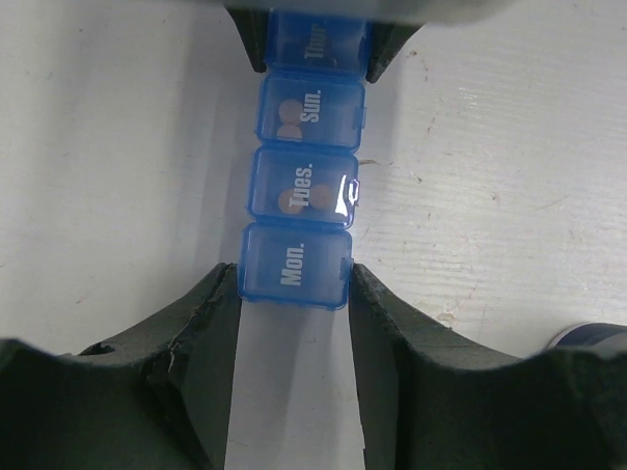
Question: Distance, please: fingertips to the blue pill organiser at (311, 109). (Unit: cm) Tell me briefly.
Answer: It's 6.1 centimetres.

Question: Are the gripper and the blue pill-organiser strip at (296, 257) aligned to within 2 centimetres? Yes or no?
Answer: yes

